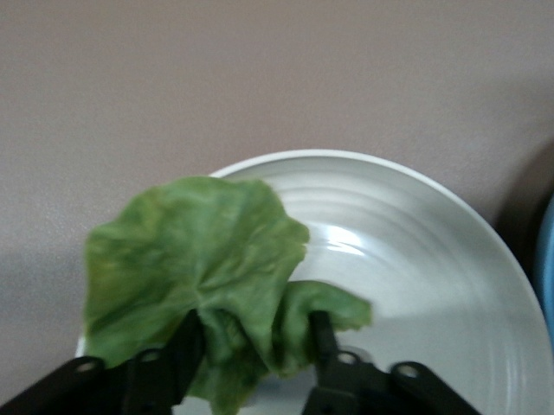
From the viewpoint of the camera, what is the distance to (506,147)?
17.3 cm

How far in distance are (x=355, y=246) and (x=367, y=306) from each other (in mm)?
28

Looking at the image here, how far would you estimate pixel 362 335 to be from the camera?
154 mm

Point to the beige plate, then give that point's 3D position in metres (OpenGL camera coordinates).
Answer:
(415, 259), at (0.062, -0.022, -0.153)

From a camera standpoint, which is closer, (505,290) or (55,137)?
(505,290)

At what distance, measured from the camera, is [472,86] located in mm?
174

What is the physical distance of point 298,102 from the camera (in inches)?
6.65

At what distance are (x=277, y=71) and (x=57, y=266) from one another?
14.3 cm

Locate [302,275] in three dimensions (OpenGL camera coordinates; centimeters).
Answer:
(1.0, -3.0, -15.5)

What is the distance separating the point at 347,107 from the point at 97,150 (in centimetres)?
12.6

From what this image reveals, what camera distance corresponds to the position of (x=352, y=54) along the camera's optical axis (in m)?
0.172

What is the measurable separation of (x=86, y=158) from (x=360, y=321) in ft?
0.495

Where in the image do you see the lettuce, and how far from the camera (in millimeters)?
[212, 277], 135 millimeters

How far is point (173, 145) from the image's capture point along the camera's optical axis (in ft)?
0.540

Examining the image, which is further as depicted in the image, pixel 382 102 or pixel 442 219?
pixel 382 102

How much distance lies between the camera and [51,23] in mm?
166

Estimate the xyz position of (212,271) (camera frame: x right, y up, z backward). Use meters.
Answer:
(-0.027, -0.024, -0.135)

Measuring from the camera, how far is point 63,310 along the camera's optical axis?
15.7 centimetres
